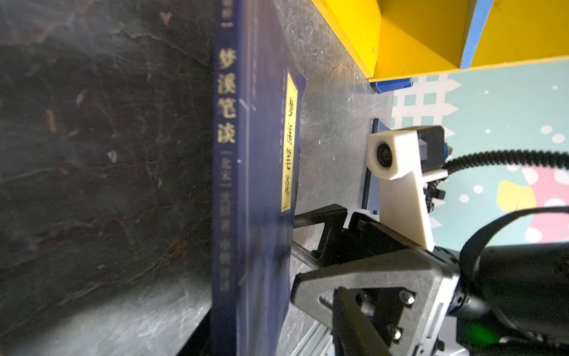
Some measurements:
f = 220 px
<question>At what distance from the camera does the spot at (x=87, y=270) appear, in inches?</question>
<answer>3.5</answer>
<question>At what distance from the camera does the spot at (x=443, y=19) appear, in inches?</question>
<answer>12.7</answer>
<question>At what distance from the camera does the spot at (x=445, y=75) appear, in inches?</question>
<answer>23.2</answer>
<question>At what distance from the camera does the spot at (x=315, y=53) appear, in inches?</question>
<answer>9.0</answer>
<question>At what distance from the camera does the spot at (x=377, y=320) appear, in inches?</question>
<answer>5.3</answer>
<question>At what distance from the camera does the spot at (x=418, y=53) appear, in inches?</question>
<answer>13.6</answer>
